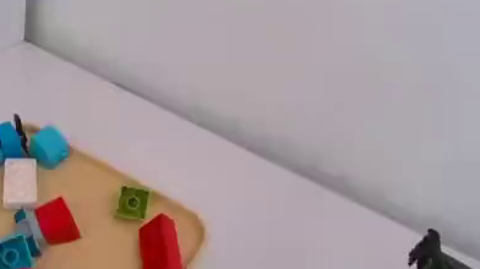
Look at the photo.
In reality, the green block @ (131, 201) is 3.2 cm wide.
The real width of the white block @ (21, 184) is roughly 3.4 cm.
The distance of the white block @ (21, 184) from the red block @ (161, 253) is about 16.3 cm.
